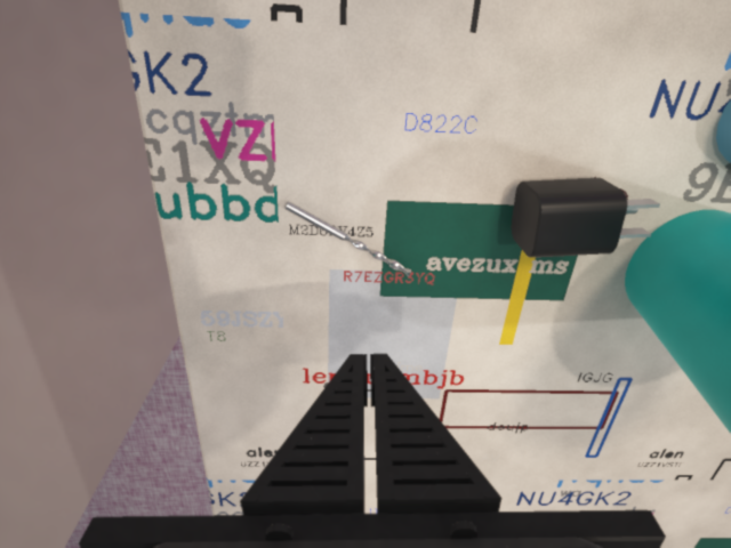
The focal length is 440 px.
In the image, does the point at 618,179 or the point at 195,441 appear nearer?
the point at 618,179

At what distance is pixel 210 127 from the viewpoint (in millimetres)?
176

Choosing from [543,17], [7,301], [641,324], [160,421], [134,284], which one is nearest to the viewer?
[543,17]

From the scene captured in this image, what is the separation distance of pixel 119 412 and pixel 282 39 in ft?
2.361

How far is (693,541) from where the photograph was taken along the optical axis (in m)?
0.330

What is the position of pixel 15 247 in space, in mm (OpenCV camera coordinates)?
(-370, -28, 470)

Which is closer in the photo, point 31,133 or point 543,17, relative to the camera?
point 543,17

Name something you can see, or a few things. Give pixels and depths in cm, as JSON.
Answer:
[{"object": "plug", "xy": [572, 217], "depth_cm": 17.0}]

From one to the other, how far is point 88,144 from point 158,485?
3.723 feet

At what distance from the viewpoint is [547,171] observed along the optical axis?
0.622ft

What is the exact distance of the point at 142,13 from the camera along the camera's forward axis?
156 millimetres

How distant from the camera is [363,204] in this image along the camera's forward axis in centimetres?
19.4

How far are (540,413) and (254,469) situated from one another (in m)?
0.176

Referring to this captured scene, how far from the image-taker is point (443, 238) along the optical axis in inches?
7.98

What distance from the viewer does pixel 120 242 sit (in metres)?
0.694

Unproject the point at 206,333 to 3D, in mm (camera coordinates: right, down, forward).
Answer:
(-80, 30, 223)

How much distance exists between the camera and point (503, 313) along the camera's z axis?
0.224 meters

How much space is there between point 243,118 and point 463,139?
88mm
